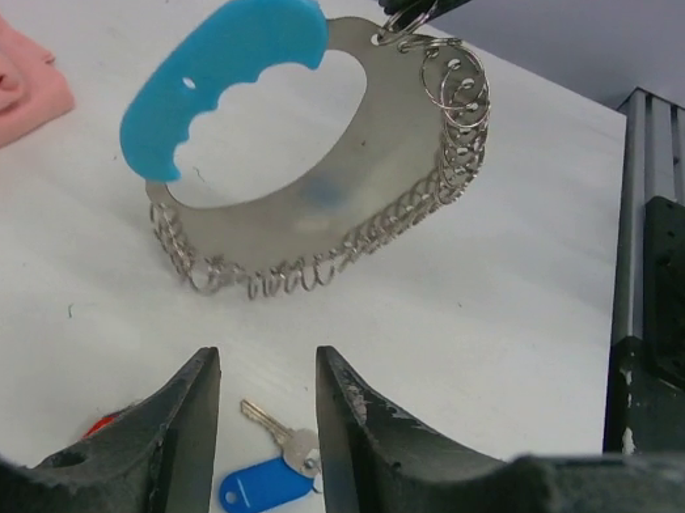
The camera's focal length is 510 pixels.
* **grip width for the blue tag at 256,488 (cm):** 2
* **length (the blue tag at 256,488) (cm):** 4
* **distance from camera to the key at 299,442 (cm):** 26
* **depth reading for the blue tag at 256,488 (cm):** 24
